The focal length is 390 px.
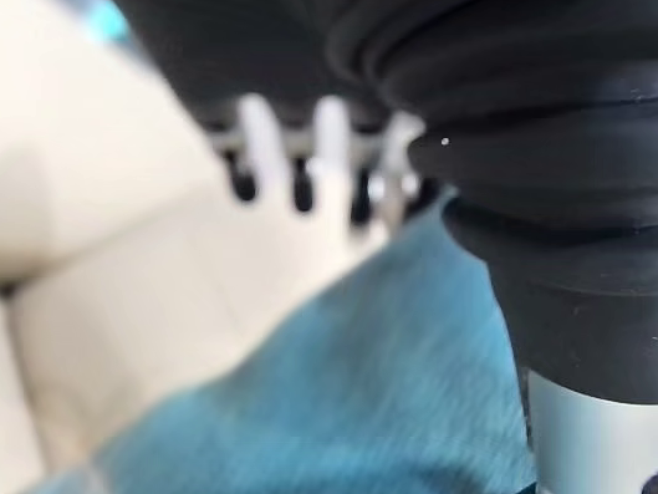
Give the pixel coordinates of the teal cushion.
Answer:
[355,431]

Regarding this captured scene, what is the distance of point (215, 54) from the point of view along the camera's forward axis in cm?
9.6

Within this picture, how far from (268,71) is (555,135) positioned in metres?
0.071

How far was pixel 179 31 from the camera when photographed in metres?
0.089

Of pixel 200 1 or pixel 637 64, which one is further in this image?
pixel 200 1

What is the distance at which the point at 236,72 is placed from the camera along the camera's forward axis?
0.102 meters

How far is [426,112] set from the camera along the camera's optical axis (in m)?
0.068

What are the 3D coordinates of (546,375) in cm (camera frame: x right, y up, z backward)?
(4.1, -2.4, -6.9)

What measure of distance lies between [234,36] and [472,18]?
0.055 meters

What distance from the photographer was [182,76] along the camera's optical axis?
0.345 ft

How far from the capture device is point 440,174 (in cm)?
6.7

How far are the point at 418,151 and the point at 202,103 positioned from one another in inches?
2.82

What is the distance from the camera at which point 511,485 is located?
88 mm

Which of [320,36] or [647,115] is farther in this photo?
[320,36]

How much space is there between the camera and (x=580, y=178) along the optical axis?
52mm

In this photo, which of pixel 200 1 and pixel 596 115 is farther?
pixel 200 1

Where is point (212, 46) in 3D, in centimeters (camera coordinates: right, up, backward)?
(-2.6, 4.5, -9.3)
